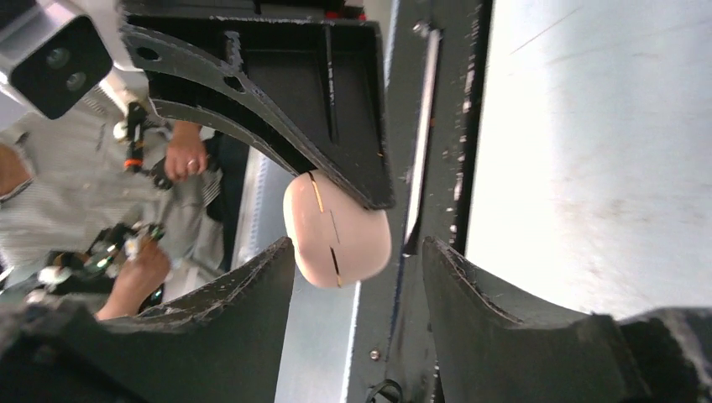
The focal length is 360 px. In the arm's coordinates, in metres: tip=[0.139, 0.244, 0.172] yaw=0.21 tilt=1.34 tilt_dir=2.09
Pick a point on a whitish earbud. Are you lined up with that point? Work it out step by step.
Whitish earbud: pixel (337, 231)
Going straight down, the gripper lands at: (371, 247)
Gap right in the picture ≈ -0.005 m
Gap up in the picture ≈ 0.006 m
Picture right, in the arm's axes = (cos(yaw), sin(yaw)) = (cos(0.21), sin(0.21)) = (0.978, 0.208)
Picture up, in the arm's axes = (-sin(yaw), cos(yaw)) = (-0.208, 0.978)
Move = gap right · picture right + gap up · picture up = -0.005 · (0.978, 0.208) + 0.006 · (-0.208, 0.978) = (-0.006, 0.005) m
Target = tip + move = (0.139, 0.244) + (-0.006, 0.005) = (0.133, 0.249) m
Length of the move = √((-0.006)² + 0.005²) = 0.008 m
Lined up (within 0.02 m)? 0.008 < 0.02, so yes
